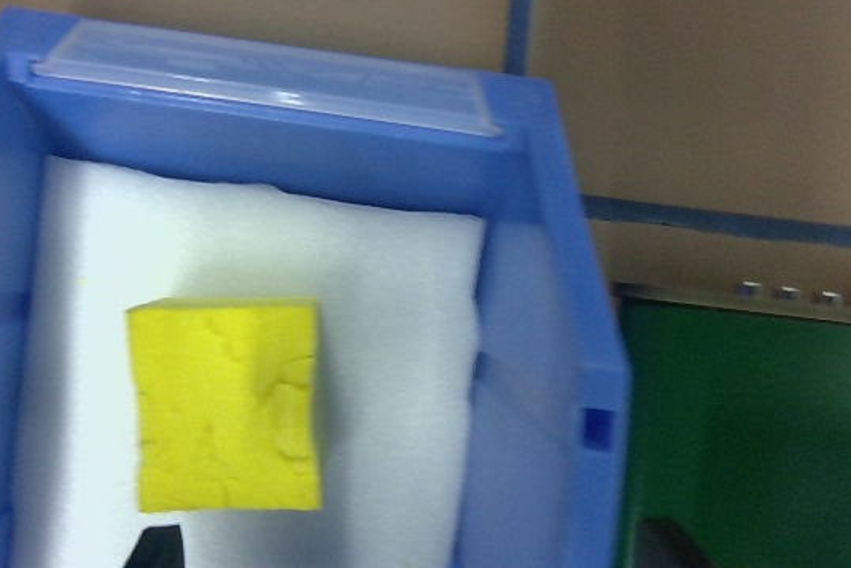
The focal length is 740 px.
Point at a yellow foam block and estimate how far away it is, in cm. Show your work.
Location: (223, 366)
Edge pixels: (221, 301), (226, 506)
Apparent size = sqrt((226 - 221)^2 + (506 - 301)^2) = 205 px
True size: about 7.0 cm
Distance from the camera = focal length * true size / apparent size = 740 * 7.0 / 205 = 25.3 cm
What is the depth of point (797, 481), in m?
0.265
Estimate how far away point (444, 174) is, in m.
0.278
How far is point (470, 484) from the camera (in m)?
0.289
